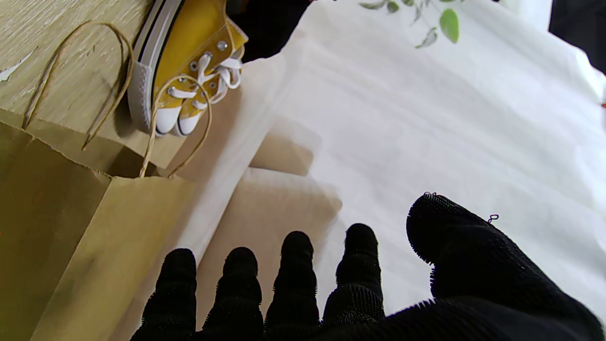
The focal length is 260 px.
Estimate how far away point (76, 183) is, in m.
0.139
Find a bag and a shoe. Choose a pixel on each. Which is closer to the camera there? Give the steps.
Bag: pixel (89, 219), depth ≈ 14.0 cm
Shoe: pixel (190, 41), depth ≈ 27.6 cm
Compare the depths: 14.0 < 27.6
Closer: bag
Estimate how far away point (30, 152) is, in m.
0.139
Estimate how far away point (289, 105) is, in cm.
63.7
